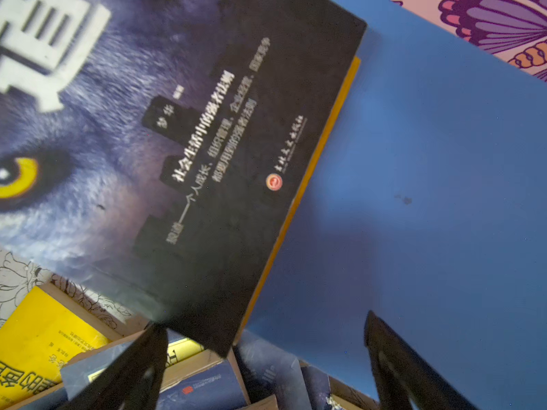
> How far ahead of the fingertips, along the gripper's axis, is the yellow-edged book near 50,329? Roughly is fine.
Around 3 in
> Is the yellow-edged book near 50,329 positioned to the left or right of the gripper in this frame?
Left
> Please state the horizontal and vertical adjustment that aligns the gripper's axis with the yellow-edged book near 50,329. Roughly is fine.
Left 8 in and down 4 in
